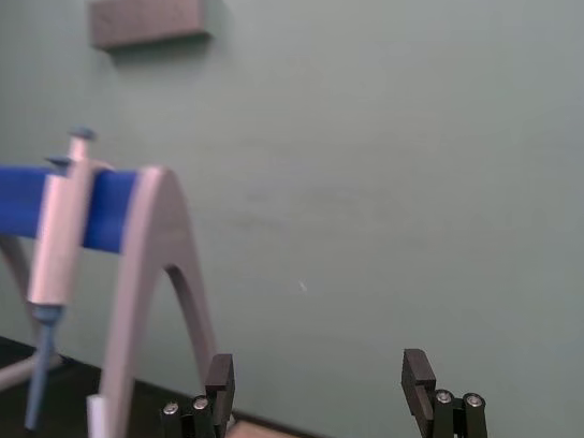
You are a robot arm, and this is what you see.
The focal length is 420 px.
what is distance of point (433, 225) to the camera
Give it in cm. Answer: 62.5
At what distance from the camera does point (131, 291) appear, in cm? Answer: 31.6
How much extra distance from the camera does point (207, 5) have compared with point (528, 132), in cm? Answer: 15.7
